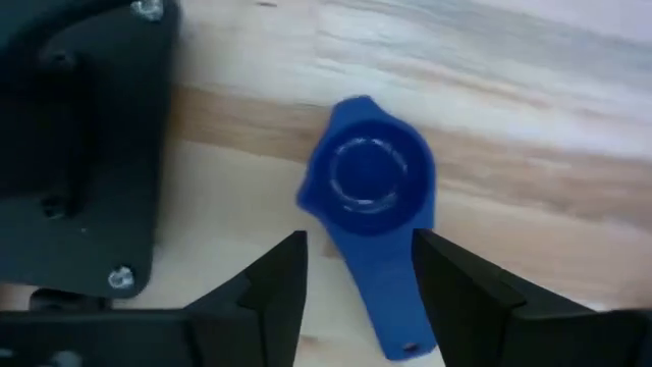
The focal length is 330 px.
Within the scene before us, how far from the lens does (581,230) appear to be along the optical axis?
149 millimetres

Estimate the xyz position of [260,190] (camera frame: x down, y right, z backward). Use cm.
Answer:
(0.2, -3.2, -15.2)

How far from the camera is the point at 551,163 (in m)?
0.144

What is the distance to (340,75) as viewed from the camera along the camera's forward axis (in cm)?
14.1

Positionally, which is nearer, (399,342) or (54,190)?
(54,190)

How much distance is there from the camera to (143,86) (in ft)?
0.391

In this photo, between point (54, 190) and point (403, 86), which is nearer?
point (54, 190)

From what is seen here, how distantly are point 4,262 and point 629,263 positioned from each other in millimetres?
268

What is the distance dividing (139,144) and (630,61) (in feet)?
0.657

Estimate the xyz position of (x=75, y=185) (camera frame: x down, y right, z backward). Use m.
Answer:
(-0.001, -0.095, -0.122)

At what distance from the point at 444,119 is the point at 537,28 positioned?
0.170 ft

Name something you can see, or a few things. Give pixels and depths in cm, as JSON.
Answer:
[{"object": "single dark blue cup", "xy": [371, 188], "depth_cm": 14.6}]

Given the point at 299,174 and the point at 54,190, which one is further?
the point at 299,174

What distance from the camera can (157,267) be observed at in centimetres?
15.9

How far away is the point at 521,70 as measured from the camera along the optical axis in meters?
0.138

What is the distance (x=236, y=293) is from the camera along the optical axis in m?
0.064

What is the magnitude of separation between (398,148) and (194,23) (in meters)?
0.101

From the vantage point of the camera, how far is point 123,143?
123mm
